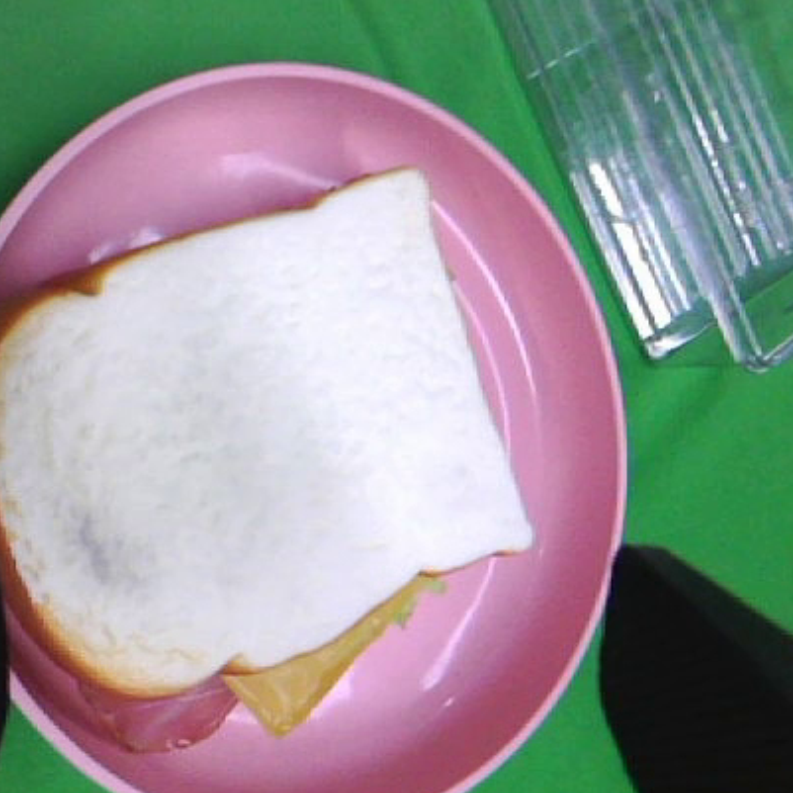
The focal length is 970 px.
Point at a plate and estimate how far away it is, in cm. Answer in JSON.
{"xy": [220, 145], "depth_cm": 27.6}
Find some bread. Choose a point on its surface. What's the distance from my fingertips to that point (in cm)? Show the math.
Where the fingertips would meet: pixel (301, 620), depth ≈ 12.1 cm
Bread: pixel (230, 436), depth ≈ 22.7 cm
Ahead = object depth - fingertip depth = 22.7 - 12.1 = 10.6 cm
Right of the fingertips ≈ -1.7 cm
Down from the fingertips ≈ -1.5 cm
Total distance = sqrt(ahead^2 + right^2 + down^2) = sqrt(10.6^2 + (-1.7)^2 + (-1.5)^2) = 10.8 cm
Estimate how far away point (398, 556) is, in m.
0.24
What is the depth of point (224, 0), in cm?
30.1
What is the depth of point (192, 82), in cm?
25.4
